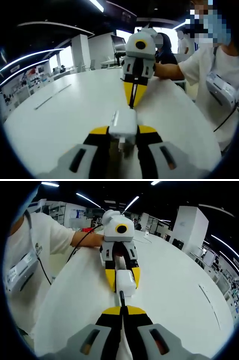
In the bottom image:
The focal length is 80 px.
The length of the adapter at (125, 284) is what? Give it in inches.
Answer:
It comes to about 2.2 inches.
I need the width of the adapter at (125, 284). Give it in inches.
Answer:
About 1.4 inches, judging by the image.
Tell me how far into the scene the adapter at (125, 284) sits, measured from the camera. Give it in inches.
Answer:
It's about 5.7 inches away.
